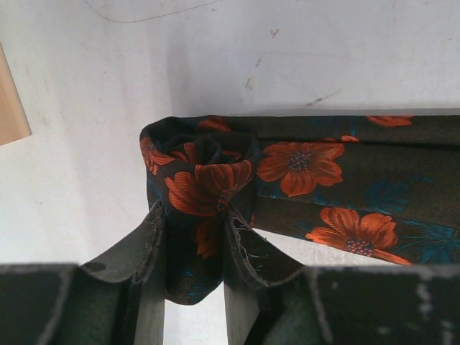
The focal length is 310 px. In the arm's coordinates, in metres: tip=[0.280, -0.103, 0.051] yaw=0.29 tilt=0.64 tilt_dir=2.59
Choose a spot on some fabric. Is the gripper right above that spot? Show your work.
Fabric: pixel (375, 186)
Going straight down, the gripper lands at: (232, 174)
Gap right in the picture ≈ 0.075 m
Gap up in the picture ≈ 0.012 m (as if seen from straight overhead; perspective puts the point's pixel below the landing spot)
Picture right, in the arm's axes = (cos(yaw), sin(yaw)) = (cos(0.29), sin(0.29)) = (0.958, 0.286)
Picture up, in the arm's axes = (-sin(yaw), cos(yaw)) = (-0.286, 0.958)
Move = gap right × picture right + gap up × picture up = 0.075 × (0.958, 0.286) + 0.012 × (-0.286, 0.958) = (0.068, 0.033) m
Target = tip + move = (0.280, -0.103) + (0.068, 0.033) = (0.348, -0.070) m
Length of the move = √(0.068² + 0.033²) = 0.076 m
Lined up (within 0.02 m)? 0.076 ≥ 0.02, so no
